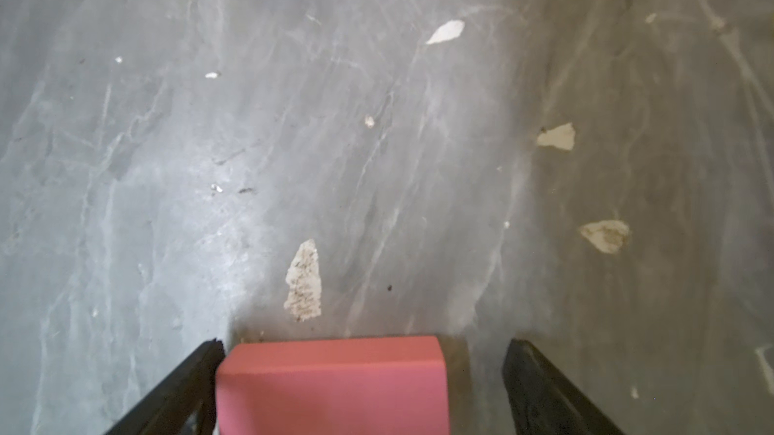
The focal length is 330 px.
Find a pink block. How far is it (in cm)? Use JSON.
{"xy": [313, 400], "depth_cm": 8.2}
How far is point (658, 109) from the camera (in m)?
0.09
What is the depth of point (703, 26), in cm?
9.1
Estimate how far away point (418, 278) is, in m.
0.10
